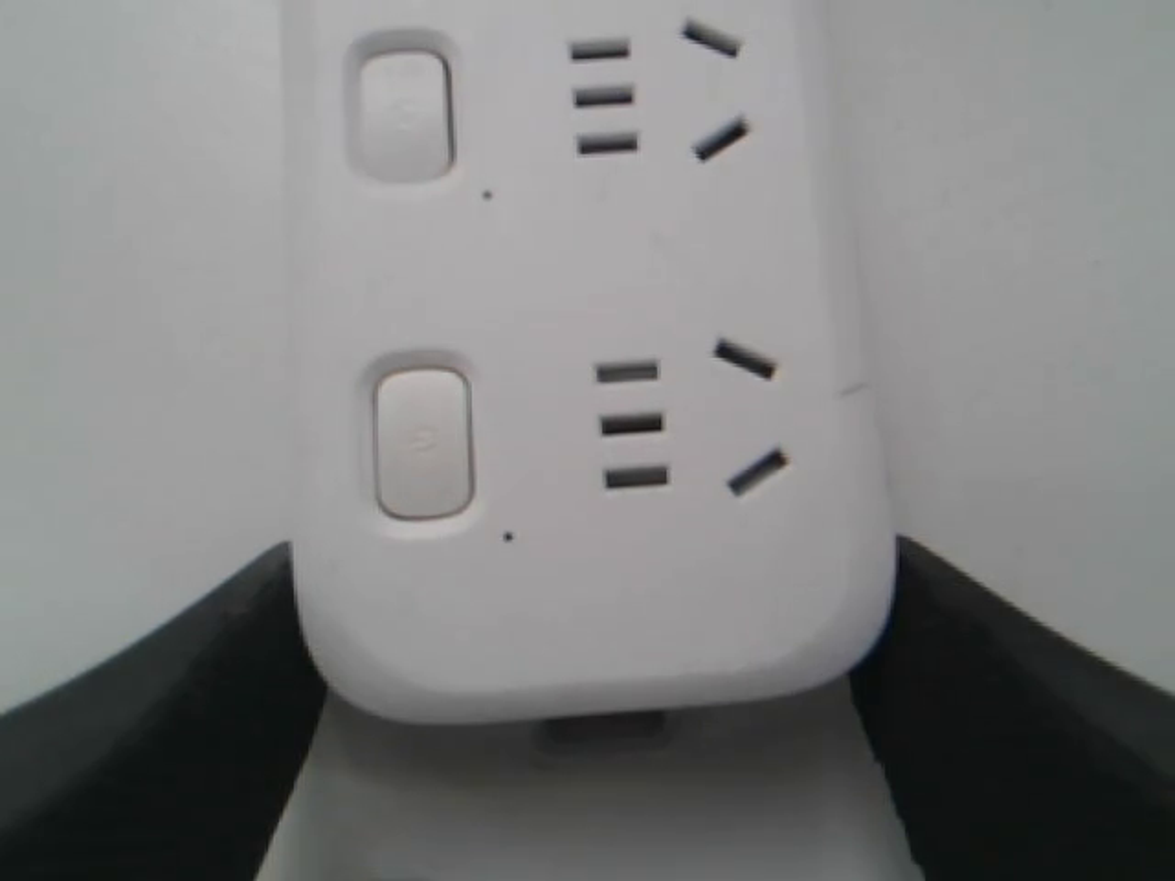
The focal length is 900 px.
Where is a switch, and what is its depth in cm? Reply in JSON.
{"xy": [423, 404], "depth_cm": 10.2}
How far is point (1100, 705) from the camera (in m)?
0.08
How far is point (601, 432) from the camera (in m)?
0.10
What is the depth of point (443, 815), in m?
0.13
